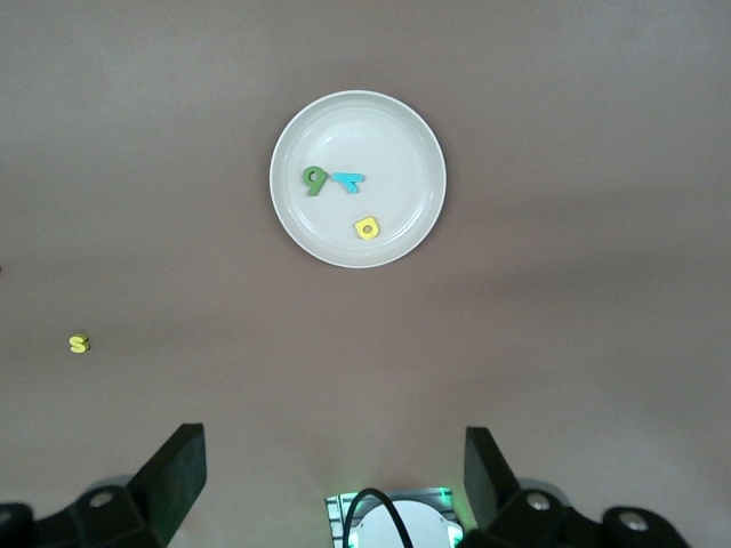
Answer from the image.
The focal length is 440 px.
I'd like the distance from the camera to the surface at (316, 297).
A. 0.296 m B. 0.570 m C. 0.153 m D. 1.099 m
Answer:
B.
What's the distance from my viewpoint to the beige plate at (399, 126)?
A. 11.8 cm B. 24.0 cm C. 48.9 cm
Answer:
C.
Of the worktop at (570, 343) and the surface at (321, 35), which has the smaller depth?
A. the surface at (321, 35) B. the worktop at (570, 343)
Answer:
A.
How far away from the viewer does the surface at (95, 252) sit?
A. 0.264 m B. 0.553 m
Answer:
B.
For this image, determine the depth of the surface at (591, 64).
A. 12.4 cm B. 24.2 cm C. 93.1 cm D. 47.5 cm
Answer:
D.
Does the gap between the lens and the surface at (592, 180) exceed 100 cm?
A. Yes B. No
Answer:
B.
